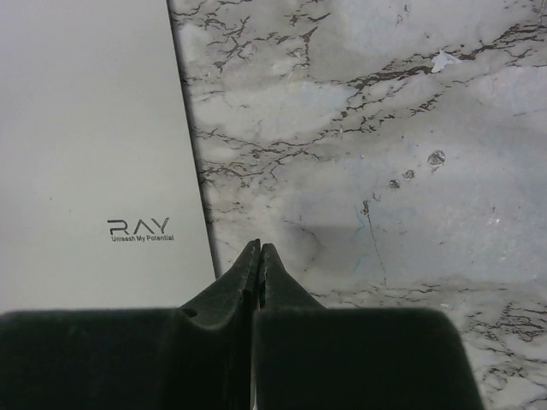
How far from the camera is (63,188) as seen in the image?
0.654 ft

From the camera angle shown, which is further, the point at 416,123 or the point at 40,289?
the point at 40,289

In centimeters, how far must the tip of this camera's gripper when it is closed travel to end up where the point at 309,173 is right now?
4.1

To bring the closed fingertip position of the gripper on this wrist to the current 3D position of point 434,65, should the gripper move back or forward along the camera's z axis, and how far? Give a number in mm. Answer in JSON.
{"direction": "back", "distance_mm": 22}

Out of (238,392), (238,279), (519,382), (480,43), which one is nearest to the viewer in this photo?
(238,392)

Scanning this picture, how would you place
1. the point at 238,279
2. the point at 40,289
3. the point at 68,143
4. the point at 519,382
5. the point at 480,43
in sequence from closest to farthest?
the point at 238,279, the point at 480,43, the point at 519,382, the point at 68,143, the point at 40,289

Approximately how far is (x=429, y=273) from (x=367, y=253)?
29 mm

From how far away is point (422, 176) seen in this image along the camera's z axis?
140 mm

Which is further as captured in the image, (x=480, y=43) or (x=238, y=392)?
(x=480, y=43)

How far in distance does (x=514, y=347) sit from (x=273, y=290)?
0.430ft

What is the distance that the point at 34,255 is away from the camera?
229 mm

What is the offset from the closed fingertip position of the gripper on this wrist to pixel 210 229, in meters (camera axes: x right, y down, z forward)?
(-0.029, -0.008, 0.030)

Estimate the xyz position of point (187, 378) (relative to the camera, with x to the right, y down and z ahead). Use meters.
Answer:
(-0.011, 0.021, 0.041)

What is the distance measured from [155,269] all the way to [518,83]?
0.19 metres

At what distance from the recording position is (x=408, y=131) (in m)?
0.14

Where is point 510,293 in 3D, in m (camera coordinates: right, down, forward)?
(0.102, 0.037, 0.144)

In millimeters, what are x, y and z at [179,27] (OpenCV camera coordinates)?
(-45, -82, 152)

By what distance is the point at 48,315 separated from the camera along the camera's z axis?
0.03m

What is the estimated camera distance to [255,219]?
170 mm

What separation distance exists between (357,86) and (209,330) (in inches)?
4.86

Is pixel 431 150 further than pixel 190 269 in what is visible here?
No

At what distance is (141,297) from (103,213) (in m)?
0.06

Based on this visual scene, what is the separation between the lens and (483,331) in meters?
0.15

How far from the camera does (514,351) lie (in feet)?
0.49

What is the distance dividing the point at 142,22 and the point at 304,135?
0.305 ft

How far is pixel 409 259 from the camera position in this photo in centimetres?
15.3

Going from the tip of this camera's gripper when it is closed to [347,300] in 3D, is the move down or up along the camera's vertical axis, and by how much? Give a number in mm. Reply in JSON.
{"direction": "down", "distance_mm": 27}
